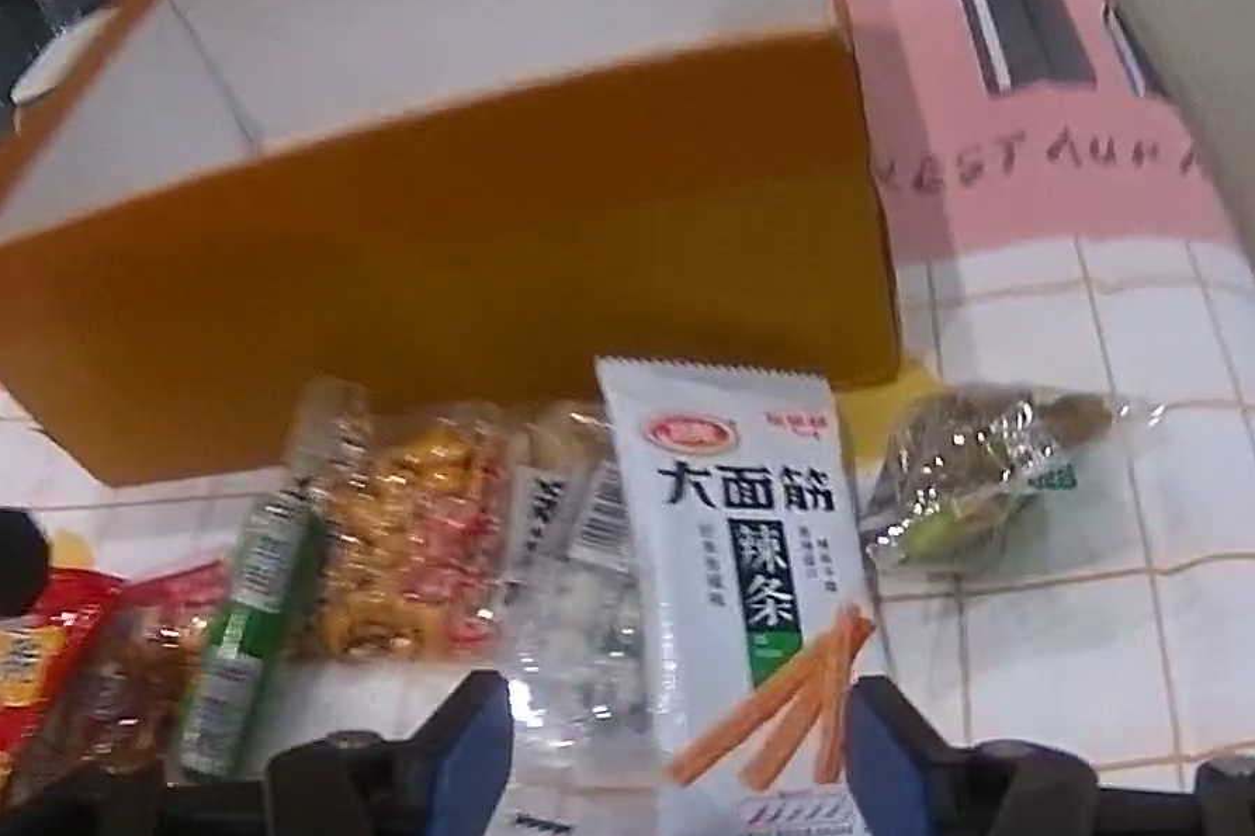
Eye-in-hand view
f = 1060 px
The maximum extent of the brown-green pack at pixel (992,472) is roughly 0.061 meters.
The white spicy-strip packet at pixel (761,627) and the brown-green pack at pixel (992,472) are 0.061 meters apart.
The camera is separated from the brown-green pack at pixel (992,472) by 0.223 meters.
